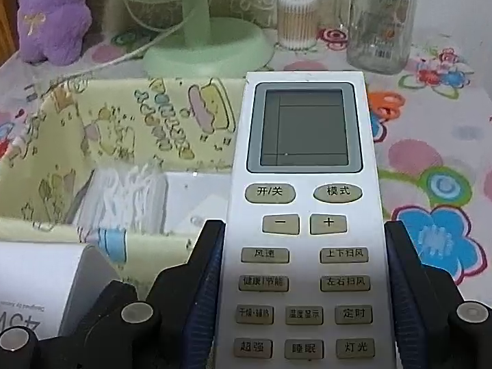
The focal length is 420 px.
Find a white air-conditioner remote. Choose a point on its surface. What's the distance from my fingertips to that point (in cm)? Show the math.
Where the fingertips would meet: pixel (307, 243), depth ≈ 12.9 cm
White air-conditioner remote: pixel (305, 341), depth ≈ 9.1 cm
Forward = object depth - fingertip depth = 9.1 - 12.9 = -3.8 cm
Right of the fingertips ≈ -0.1 cm
Down from the fingertips ≈ 1.4 cm
Total distance = sqrt(forward^2 + right^2 + down^2) = sqrt((-3.8)^2 + (-0.1)^2 + 1.4^2) = 4.1 cm
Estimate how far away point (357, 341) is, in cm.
9.0
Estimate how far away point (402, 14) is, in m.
0.48
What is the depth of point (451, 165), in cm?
38.5
